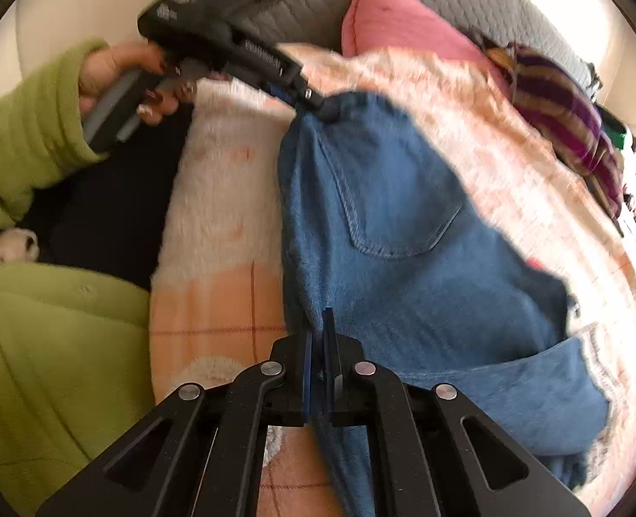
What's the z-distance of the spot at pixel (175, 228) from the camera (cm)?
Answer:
roughly 18.6 centimetres
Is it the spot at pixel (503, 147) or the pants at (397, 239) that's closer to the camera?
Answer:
the pants at (397, 239)
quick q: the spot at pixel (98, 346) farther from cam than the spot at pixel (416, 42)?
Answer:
no
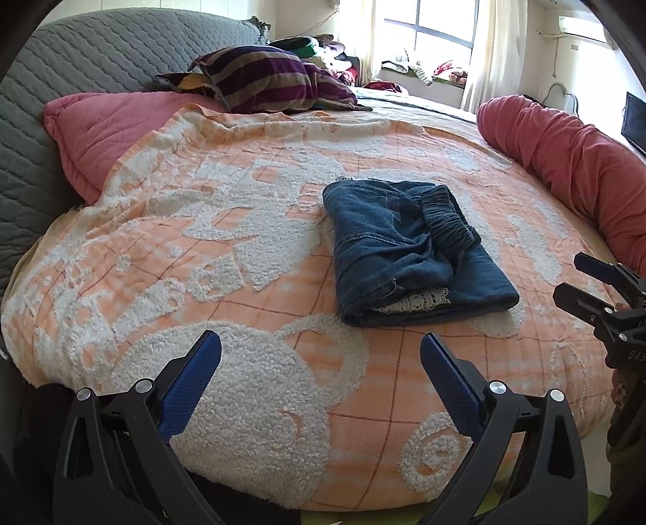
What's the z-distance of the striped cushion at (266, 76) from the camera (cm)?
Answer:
roughly 54.6 centimetres
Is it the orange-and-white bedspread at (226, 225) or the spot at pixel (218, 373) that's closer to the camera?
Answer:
the spot at pixel (218, 373)
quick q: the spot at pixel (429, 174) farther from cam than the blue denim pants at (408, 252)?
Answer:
yes
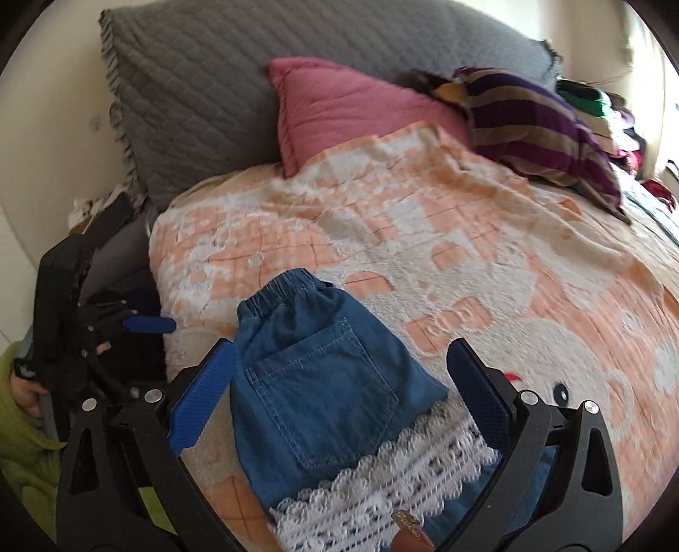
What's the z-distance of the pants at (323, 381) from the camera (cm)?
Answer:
roughly 20.8 centimetres
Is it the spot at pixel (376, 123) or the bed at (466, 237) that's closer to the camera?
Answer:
the bed at (466, 237)
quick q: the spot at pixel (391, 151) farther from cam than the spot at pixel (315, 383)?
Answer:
yes
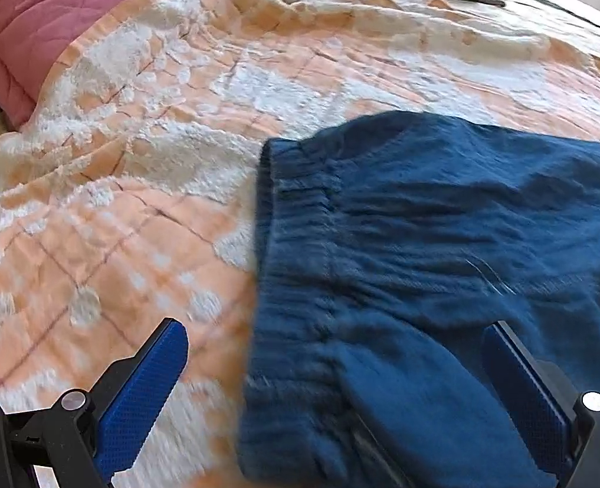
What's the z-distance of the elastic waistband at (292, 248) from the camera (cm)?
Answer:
roughly 19.4 centimetres
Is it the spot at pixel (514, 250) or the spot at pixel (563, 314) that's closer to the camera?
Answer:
the spot at pixel (563, 314)
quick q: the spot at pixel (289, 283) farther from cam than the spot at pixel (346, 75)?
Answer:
no
